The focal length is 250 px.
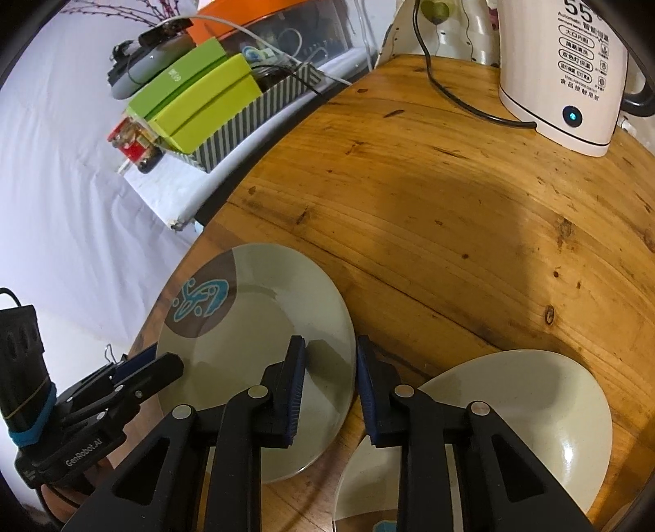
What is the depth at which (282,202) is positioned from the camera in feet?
0.638

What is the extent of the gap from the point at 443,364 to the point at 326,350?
2.34 inches

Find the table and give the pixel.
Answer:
(450, 229)

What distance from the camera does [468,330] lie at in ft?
0.370

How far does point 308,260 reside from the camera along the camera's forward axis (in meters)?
0.135

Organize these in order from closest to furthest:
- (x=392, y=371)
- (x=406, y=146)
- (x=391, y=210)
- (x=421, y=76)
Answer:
(x=392, y=371) → (x=391, y=210) → (x=406, y=146) → (x=421, y=76)

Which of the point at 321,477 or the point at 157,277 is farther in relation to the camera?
the point at 157,277

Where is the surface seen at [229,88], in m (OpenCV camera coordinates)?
(-0.130, -0.254, 0.248)

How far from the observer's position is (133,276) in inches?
32.42

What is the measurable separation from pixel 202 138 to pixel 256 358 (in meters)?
0.297

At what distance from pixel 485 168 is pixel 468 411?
165 millimetres

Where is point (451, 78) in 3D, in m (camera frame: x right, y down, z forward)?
(0.154, -0.247, 0.209)

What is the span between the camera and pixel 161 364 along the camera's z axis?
13.0 centimetres

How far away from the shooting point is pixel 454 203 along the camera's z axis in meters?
0.143

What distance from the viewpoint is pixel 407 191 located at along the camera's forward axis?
0.159m

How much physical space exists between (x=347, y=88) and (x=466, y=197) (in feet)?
0.767

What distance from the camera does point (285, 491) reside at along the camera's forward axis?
10.6 centimetres

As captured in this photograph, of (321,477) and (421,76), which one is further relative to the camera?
(421,76)
